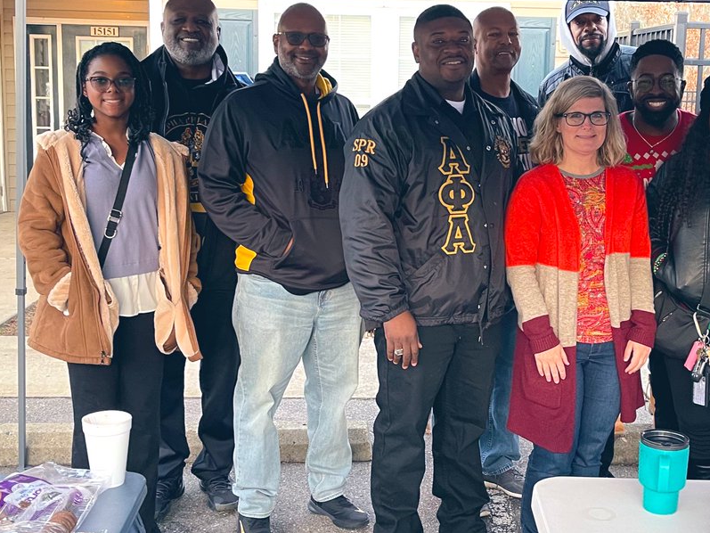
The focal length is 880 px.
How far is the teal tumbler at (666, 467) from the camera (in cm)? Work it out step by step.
Edge pixels: (666, 430), (660, 515)
Physical size ≈ 18.7 cm
Size in the image = √((666 - 660)² + (515 - 430)²) = 85 px
Depth = focal length × physical size / size in the image = 880 × 18.7 / 85 = 193.6 cm
